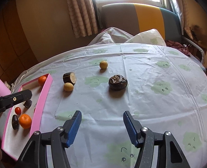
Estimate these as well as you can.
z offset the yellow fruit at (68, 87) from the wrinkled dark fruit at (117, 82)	29 mm
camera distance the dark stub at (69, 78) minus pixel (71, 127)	143 mm
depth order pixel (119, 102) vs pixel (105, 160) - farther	pixel (119, 102)
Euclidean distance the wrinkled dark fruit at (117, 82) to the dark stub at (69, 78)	128 mm
